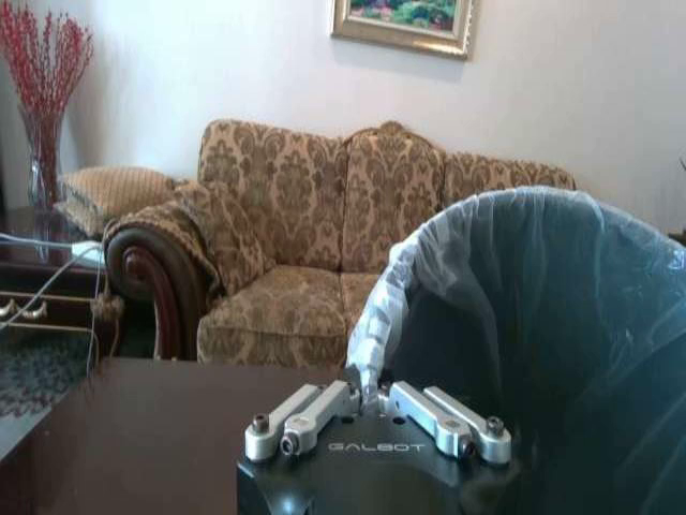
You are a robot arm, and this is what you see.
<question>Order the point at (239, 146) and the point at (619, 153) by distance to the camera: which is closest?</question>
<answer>The point at (239, 146), by the look of it.</answer>
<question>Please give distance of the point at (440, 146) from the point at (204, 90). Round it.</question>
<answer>That's roughly 1.4m.</answer>
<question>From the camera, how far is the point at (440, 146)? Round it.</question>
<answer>The camera is 2.2m from the point at (440, 146).</answer>
